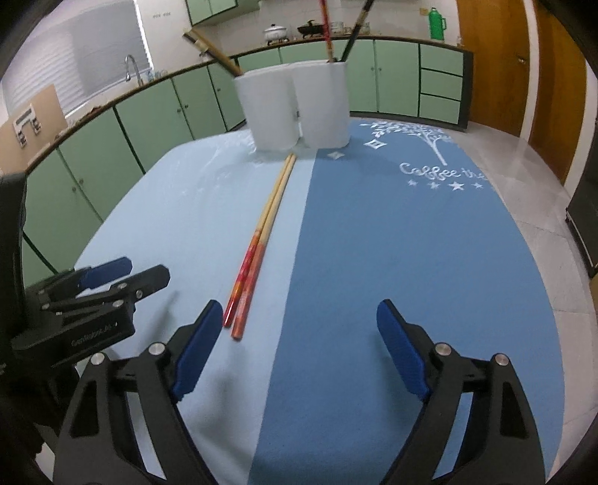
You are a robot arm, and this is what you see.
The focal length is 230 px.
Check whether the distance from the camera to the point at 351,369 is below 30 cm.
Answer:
Yes
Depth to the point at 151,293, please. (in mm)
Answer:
I'd estimate 132 mm.
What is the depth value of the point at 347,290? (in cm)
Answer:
Its depth is about 15.2 cm.
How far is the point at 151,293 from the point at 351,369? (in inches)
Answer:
About 5.5 in.
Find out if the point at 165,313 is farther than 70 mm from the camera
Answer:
Yes
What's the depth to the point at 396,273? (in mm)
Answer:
That's 153 mm.
